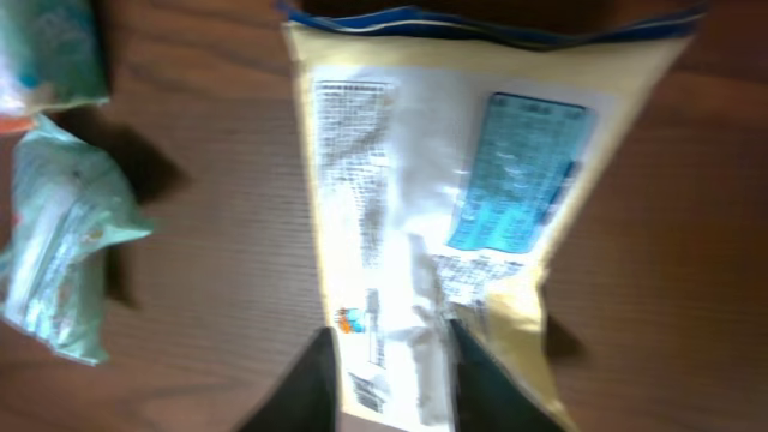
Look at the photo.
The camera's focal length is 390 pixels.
Question: If this photo were printed on thin paper and viewed through the back against a light, would the green packet at pixel [76, 210] appear to the left or right of the cream snack packet at pixel [465, 127]?
Answer: right

Question: Reading the objects left to right like words in a sentence, does the cream snack packet at pixel [465, 127] come after or before the green packet at pixel [76, 210]?
Answer: after

Question: Rotate this image 180 degrees: would the cream snack packet at pixel [465, 127] then appear higher than the green packet at pixel [76, 210]?
Answer: no

Question: If a loop walks image rows from top to bottom, which of the green packet at pixel [76, 210] or the cream snack packet at pixel [465, 127] does it hit last?
Answer: the green packet

